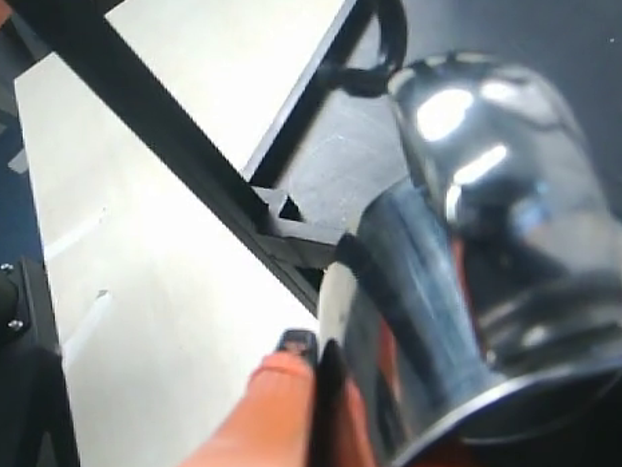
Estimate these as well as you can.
**Question:** Work out whether the spot at pixel (x=391, y=340) or the spot at pixel (x=82, y=455) is the more distant one.
**Answer:** The spot at pixel (x=82, y=455), by depth.

**Question:** quick q: the spot at pixel (x=189, y=34) under 1000 mm from the cam?
**Answer:** yes

**Question:** Roughly how much farther back than the spot at pixel (x=3, y=273) is the spot at pixel (x=158, y=60)? No need to be exact.
**Answer:** Roughly 197 mm.

**Question:** Can you tell how far the spot at pixel (x=197, y=257) is from the camera? No need to be exact.
**Answer:** That's 548 mm.

**Question:** How far is the spot at pixel (x=189, y=3) from where the picture was taken? No need to be exact.
**Answer:** 832 mm from the camera.

